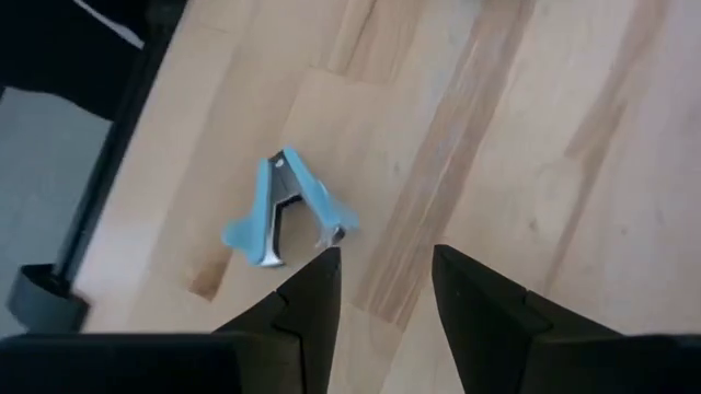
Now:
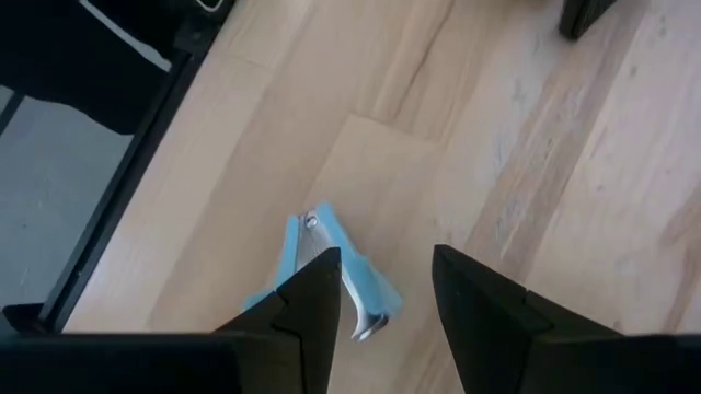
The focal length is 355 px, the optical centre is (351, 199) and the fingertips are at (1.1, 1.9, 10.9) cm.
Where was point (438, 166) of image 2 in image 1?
[386, 106]
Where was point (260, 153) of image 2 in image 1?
[232, 109]
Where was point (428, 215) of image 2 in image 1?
[379, 148]
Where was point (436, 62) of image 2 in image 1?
[380, 15]
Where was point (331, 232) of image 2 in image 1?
[297, 170]
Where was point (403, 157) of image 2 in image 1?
[356, 101]
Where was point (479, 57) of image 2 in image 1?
[416, 8]
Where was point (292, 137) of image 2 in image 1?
[260, 92]
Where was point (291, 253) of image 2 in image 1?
[264, 193]
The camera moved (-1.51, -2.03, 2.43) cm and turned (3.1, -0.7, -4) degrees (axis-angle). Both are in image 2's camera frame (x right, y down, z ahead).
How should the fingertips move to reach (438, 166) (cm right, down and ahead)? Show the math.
Same point in image 1: (386, 106)
Lens distortion: small
With the camera's turn undone = (386, 106) rotated by (-3.1, 0.7, 4) degrees = (396, 129)
Disparity in x = 396 - 438 = -42 px
Pixels from centre = 396 - 351 = 45 px
Depth = (focal length * move right - pixels from centre * move ahead) / disparity = (355 * (-1.51) - 45 * 2.43) / (-42) = (-536.05 - 109.35) / (-42) = -645.4 / (-42) = 15.4 cm
Right of the camera = (x - centre x) * depth / focal length = (438 - 351) * 15.4 / 355 = 3.8 cm
Down from the camera = (y - centre y) * depth / focal length = (166 - 199) * 15.4 / 355 = -1.4 cm
From the fingertips = (right, down, depth) - fingertips = (3.8, -1.4, 15.4) - (1.1, 1.9, 10.9) = (2.7, -3.3, 4.5) cm
If I closed now, would that point be between the fingertips? no
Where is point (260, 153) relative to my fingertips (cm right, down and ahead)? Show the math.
Same point in image 1: (232, 109)
Lens distortion: small
With the camera's turn undone = (232, 109) rotated by (-3.1, 0.7, 4) degrees = (244, 122)
Disparity in y = 122 - 153 = -31 px
Pixels from centre = 122 - 199 = -77 px
Depth = (focal length * move down - pixels from centre * move ahead) / disparity = (355 * (-2.03) - (-77) * 2.43) / (-31) = (-720.65 - (-187.11)) / (-31) = -533.54 / (-31) = 17.2 cm
Right of the camera = (x - centre x) * depth / focal length = (260 - 351) * 17.2 / 355 = -4.4 cm
Down from the camera = (y - centre y) * depth / focal length = (153 - 199) * 17.2 / 355 = -2.2 cm
From the fingertips = (right, down, depth) - fingertips = (-4.4, -2.2, 17.2) - (1.1, 1.9, 10.9) = (-5.5, -4.1, 6.3) cm
If I closed now, would that point be between the fingertips? no
